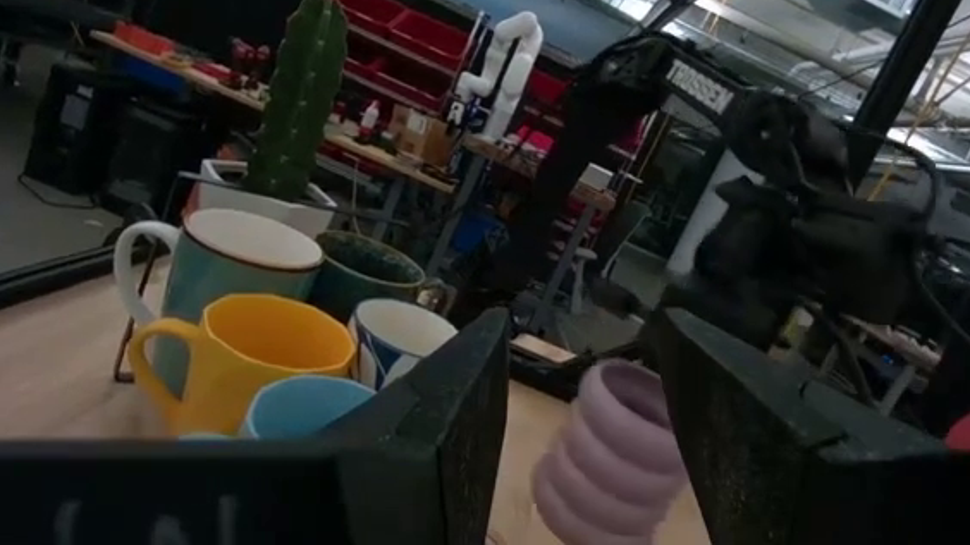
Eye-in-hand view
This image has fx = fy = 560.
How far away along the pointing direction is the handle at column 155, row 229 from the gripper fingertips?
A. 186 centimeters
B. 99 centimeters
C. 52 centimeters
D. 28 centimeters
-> D
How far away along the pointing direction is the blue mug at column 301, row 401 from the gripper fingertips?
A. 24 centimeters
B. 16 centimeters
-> B
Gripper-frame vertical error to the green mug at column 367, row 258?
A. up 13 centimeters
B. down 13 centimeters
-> B
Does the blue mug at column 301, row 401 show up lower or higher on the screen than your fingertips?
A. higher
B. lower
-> B
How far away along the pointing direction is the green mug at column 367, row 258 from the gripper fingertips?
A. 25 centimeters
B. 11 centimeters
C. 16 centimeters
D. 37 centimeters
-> D
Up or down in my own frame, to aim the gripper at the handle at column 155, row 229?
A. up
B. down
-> B
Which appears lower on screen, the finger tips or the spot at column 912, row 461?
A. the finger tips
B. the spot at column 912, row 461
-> B
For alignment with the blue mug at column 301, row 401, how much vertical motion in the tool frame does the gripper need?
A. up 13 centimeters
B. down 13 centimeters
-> B
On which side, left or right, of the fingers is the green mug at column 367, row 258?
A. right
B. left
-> B
